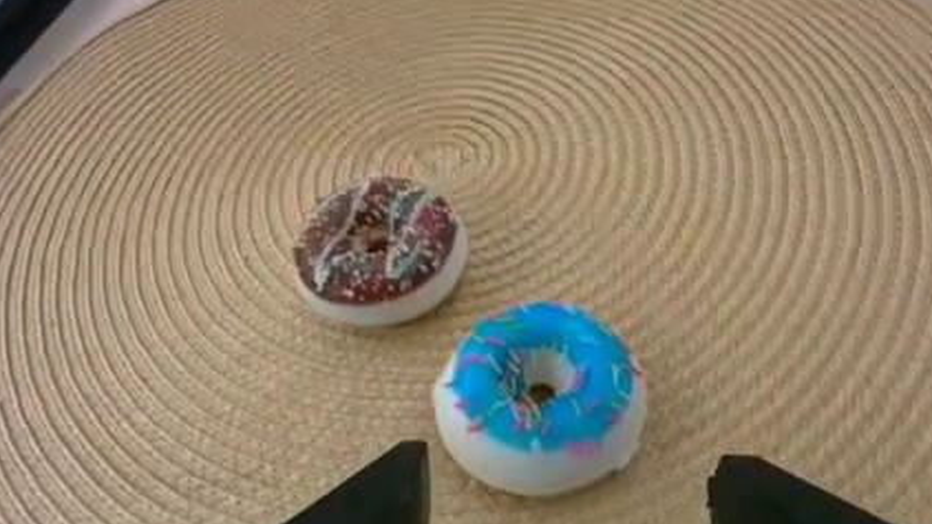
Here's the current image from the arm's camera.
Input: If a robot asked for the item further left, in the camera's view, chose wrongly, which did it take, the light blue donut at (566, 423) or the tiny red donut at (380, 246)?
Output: The light blue donut.
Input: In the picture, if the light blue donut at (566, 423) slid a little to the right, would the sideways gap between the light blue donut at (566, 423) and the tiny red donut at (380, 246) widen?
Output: Yes.
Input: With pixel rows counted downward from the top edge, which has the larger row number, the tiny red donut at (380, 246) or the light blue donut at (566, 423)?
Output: The light blue donut.
